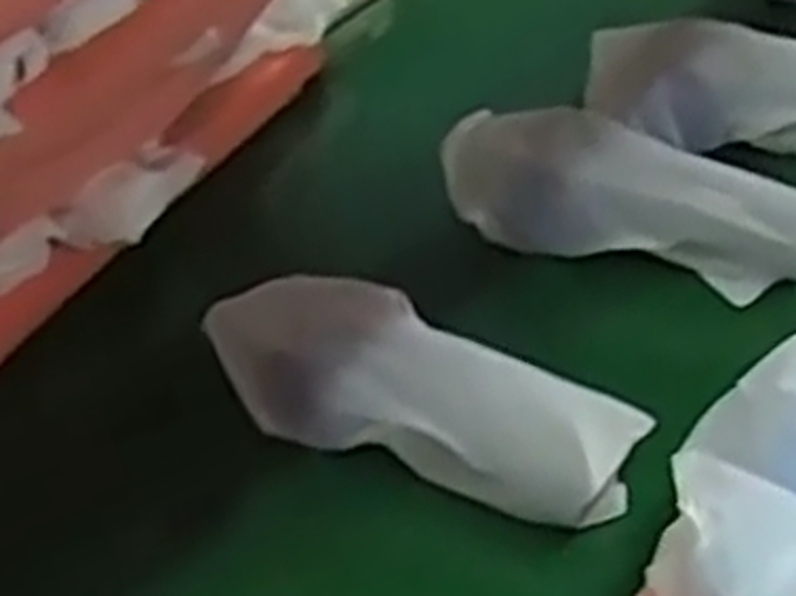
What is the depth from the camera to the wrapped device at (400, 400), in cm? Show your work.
Edges: (203, 318), (625, 460)
Physical span across the view ≈ 18.9 cm
Apparent span = √((625 - 203)² + (460 - 318)²) = 445 px
Focal length ≈ 1430 px
Distance = focal length · physical span / apparent span = 1430 · 18.9 / 445 = 60.7 cm
